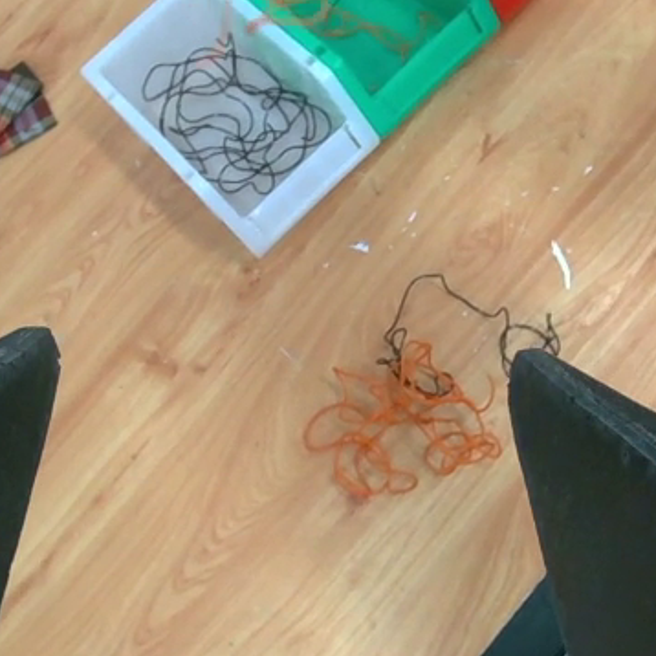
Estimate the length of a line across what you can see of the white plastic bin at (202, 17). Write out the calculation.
Actual span ≈ 18.5 cm
Edge pixels: (146, 12), (323, 195)
Apparent span = √((323 - 146)² + (195 - 12)²) = 255 px
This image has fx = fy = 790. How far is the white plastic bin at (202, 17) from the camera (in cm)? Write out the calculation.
Depth = focal length × actual span / apparent span = 790 × 18.5 / 255 = 57.3 cm
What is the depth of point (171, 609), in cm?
52.0
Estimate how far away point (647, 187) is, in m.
0.539
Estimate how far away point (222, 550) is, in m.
0.525
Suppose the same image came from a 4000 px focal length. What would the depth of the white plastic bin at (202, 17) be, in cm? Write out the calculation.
Depth = focal length × actual span / apparent span = 4000 × 18.5 / 255 = 290.2 cm
